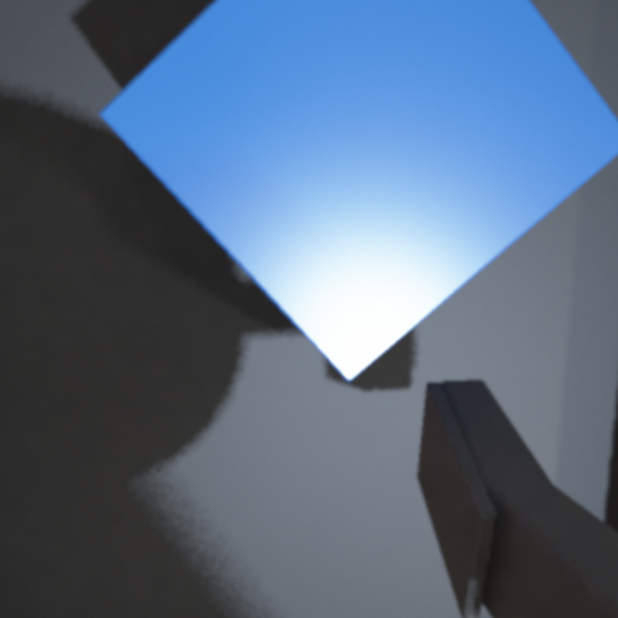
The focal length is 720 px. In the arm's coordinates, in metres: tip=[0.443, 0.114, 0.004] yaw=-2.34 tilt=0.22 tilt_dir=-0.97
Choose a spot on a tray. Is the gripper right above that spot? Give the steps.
Tray: at (161, 344)
Where the gripper would land: (206, 386)
Gap right in the image ~ -0.010 m
Gap up in the image ~ 0.010 m
Image right, in the arm's axes = (cos(yaw), sin(yaw)) = (cos(-2.34), sin(-2.34)) = (-0.696, -0.718)
Image up, in the arm's axes = (-sin(yaw), cos(yaw)) = (0.718, -0.696)
Move = gap right * image right + gap up * image up = -0.010 * (-0.696, -0.718) + 0.010 * (0.718, -0.696) = (0.014, 0.000) m
Target = tip + move = (0.443, 0.114) + (0.014, 0.000) = (0.457, 0.114) m
Distance to move = sqrt(0.014**2 + 0.000**2) = 0.014 m
Lined up (within 0.02 m)? 0.014 < 0.02, so yes
